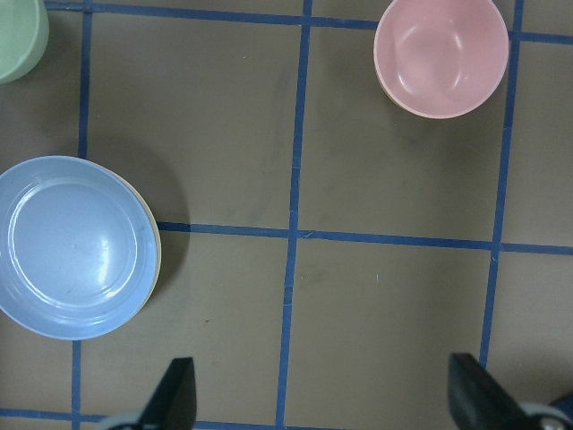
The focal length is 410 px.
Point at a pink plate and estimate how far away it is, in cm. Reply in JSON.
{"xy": [440, 49], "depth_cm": 46.2}
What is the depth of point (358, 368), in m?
0.496
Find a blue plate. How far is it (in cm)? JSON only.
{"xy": [81, 246], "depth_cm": 48.0}
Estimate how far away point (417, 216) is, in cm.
48.5
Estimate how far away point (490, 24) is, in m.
0.430
